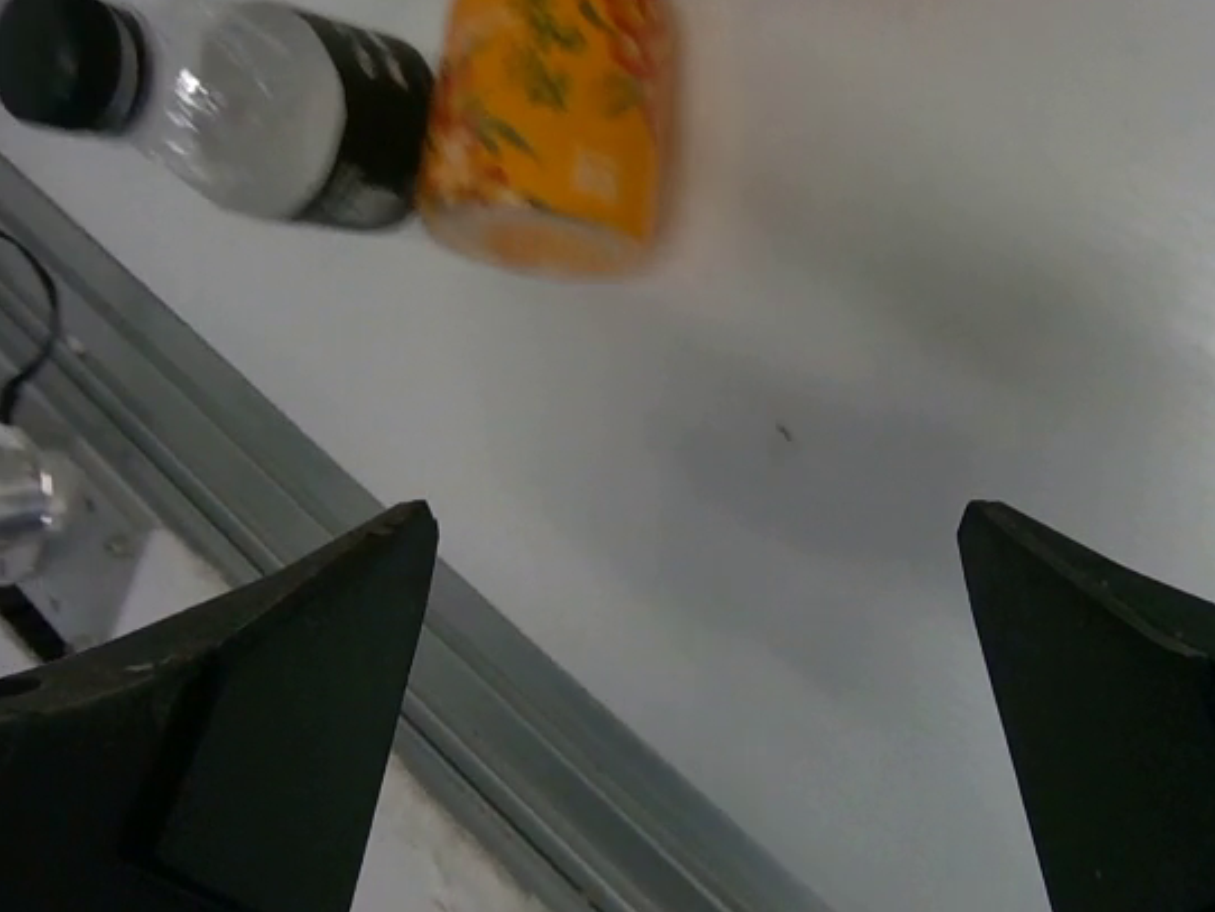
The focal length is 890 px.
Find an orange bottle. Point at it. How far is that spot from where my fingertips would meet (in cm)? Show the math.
Where the fingertips would meet: at (693, 523), depth ~ 14.9 cm
Orange bottle: at (548, 131), depth ~ 22.0 cm
Forward = object depth - fingertip depth = 22.0 - 14.9 = 7.1 cm
Right of the fingertips ~ -3.7 cm
Down from the fingertips ~ -8.7 cm
Total distance = sqrt(forward**2 + right**2 + down**2) = sqrt(7.1**2 + (-3.7)**2 + (-8.7)**2) = 11.8 cm
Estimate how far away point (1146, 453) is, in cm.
22.4
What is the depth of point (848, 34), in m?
0.251
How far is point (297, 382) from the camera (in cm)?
35.2
